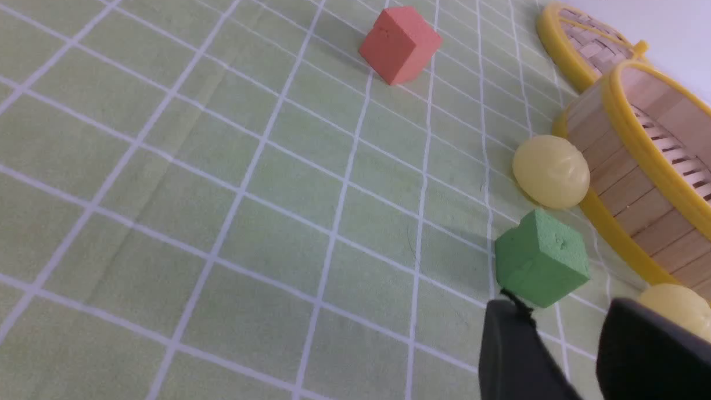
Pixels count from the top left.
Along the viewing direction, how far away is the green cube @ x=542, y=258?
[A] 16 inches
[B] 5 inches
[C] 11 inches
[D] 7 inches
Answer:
[C]
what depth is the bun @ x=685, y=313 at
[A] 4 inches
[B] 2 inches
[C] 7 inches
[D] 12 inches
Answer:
[D]
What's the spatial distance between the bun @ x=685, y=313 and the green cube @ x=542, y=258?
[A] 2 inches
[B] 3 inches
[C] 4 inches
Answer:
[C]
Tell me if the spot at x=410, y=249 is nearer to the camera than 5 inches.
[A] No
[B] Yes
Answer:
[A]
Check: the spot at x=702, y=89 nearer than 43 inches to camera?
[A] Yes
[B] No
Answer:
[A]
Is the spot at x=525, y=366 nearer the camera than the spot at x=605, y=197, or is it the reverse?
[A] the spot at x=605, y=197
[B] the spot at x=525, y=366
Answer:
[B]
